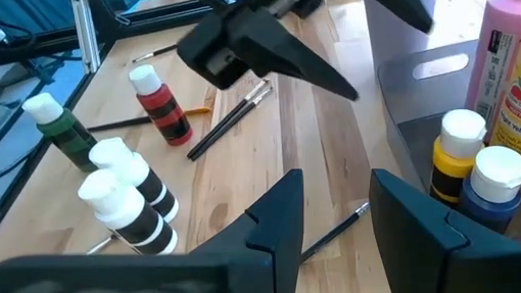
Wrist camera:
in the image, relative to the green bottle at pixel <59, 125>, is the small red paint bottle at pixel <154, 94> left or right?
Right
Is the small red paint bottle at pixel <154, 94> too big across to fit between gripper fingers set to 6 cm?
No
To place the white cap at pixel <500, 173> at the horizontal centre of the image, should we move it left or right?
Left
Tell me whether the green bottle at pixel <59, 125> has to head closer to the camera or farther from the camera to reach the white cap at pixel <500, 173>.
Closer
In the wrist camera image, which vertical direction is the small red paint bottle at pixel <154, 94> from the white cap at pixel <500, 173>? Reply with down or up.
Up
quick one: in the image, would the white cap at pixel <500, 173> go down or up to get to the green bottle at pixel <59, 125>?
Up
